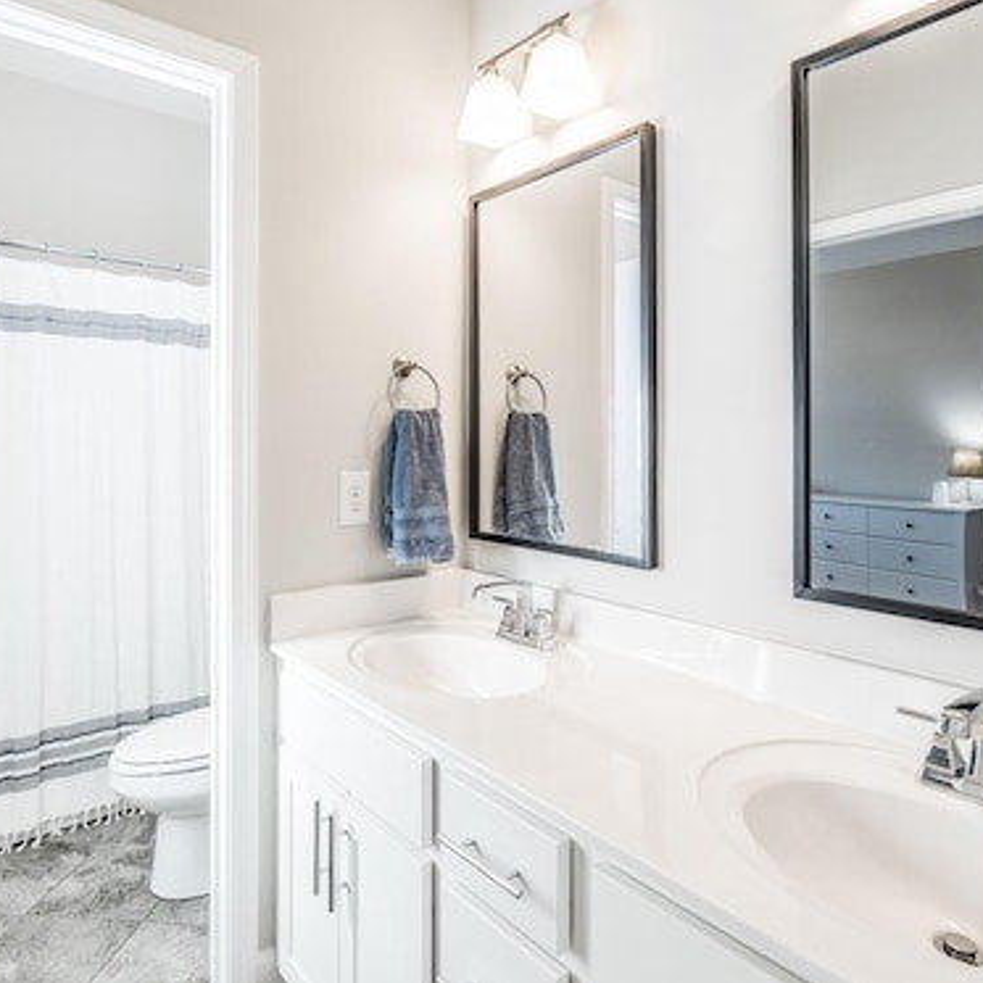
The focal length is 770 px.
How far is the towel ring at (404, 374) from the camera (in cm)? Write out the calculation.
Edges: (387, 387), (440, 387)
Real span ≈ 13.0 cm
Span in pixels = 440 - 387 = 53 px
Depth = focal length * real span / span in pixels = 770 * 13.0 / 53 = 188.9 cm
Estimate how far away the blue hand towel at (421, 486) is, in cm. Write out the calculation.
Edges: (404, 407), (420, 563)
Real span ≈ 37.4 cm
Span in pixels = sqrt((420 - 404)^2 + (563 - 407)^2) = 157 px
Depth = focal length * real span / span in pixels = 770 * 37.4 / 157 = 183.4 cm
